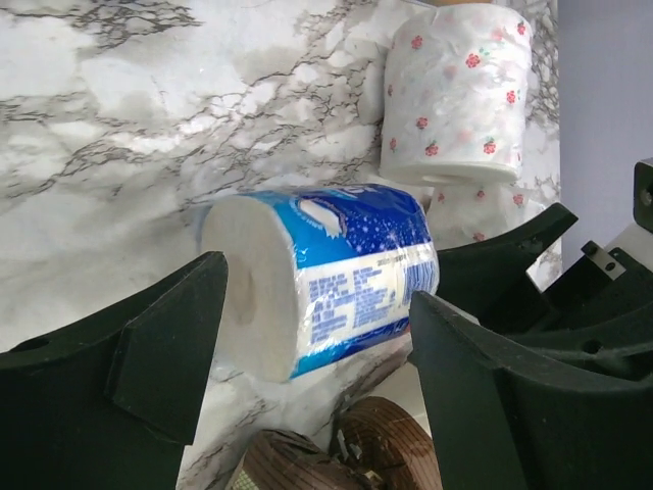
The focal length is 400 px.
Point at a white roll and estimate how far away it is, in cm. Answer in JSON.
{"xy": [459, 58], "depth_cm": 27.7}
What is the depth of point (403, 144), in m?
0.30
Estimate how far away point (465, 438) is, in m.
0.10
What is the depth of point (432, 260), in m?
0.24
